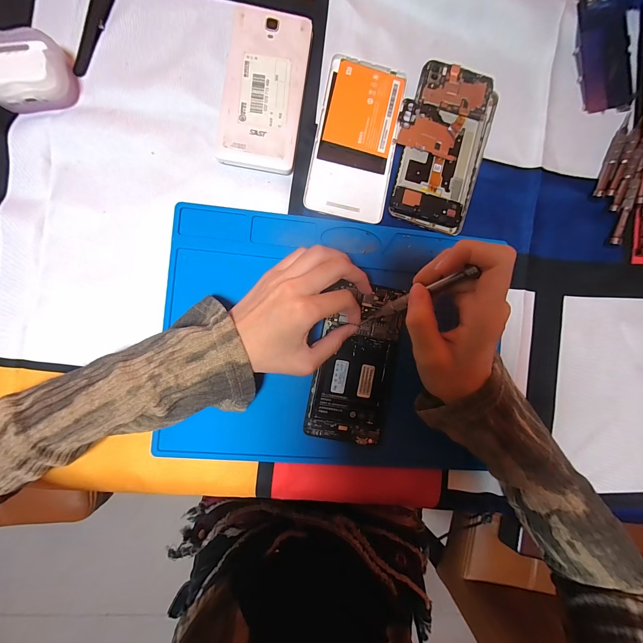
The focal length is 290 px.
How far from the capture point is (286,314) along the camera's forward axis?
20.9 centimetres

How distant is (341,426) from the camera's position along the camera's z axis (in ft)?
0.890

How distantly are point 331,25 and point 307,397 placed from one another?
0.357 meters

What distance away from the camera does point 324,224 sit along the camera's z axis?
0.907 feet

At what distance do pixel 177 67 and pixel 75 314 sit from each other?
0.243 m

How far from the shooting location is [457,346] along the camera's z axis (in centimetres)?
19.0

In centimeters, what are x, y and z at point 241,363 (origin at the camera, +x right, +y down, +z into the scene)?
(-6.1, 3.2, 22.5)

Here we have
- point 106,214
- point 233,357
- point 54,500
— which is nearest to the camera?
point 233,357

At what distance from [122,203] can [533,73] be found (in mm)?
420

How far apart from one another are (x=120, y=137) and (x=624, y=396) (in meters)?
0.553

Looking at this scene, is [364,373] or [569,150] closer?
[364,373]

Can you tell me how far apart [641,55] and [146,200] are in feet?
1.738

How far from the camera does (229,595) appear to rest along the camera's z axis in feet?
1.110

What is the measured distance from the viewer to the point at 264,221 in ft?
0.892

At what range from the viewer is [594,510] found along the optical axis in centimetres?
24.3

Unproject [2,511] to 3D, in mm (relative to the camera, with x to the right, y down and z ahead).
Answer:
(-560, 333, 512)

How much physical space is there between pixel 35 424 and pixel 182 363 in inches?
4.05

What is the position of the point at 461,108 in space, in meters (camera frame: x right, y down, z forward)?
(0.134, -0.204, 0.281)

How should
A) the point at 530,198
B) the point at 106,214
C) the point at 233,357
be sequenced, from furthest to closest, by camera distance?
the point at 530,198, the point at 106,214, the point at 233,357

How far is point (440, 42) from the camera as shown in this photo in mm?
293

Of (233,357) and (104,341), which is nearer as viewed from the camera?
(233,357)

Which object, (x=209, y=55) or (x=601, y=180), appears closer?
(x=209, y=55)

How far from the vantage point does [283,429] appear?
0.895 feet
